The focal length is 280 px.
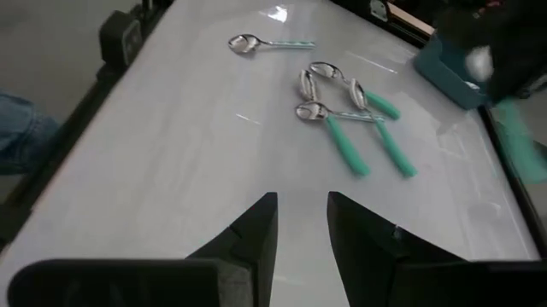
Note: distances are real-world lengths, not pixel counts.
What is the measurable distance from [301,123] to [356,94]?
0.14 m

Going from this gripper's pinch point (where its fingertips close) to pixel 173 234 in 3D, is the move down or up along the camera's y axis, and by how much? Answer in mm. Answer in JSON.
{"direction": "down", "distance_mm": 58}

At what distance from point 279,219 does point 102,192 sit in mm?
178

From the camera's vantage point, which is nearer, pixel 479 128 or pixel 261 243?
pixel 261 243

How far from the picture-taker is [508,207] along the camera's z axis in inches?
20.14

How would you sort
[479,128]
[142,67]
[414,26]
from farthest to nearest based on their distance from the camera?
[414,26], [479,128], [142,67]

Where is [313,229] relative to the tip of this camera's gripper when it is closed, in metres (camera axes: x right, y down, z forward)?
(0.033, 0.070, 0.213)

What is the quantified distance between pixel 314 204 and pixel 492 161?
1.550ft

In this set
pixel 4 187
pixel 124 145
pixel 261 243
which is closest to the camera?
pixel 261 243

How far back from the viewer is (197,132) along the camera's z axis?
0.33m

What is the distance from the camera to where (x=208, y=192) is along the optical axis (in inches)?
11.57

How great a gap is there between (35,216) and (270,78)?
32.6 cm

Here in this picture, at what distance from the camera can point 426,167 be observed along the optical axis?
0.47m

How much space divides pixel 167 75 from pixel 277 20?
0.27 m

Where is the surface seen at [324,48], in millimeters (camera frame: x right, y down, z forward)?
(95, -206, 537)

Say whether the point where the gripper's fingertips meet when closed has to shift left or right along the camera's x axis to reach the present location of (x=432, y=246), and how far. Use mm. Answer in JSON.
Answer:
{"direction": "right", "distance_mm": 26}

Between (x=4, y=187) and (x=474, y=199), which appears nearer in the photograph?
(x=4, y=187)

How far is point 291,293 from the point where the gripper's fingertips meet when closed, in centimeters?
20.4

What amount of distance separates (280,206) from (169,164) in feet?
0.43

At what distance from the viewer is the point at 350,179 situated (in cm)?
38.7

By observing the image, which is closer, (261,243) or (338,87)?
(261,243)

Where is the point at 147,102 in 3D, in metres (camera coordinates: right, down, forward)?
(-0.148, -0.059, 0.319)

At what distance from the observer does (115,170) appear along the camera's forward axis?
26.6 centimetres

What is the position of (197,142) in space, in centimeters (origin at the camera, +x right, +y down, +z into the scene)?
(-8.9, -1.3, 31.9)

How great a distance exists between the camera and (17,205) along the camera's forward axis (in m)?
0.22

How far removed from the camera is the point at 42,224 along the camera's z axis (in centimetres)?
22.2

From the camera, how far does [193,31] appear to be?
0.41 m
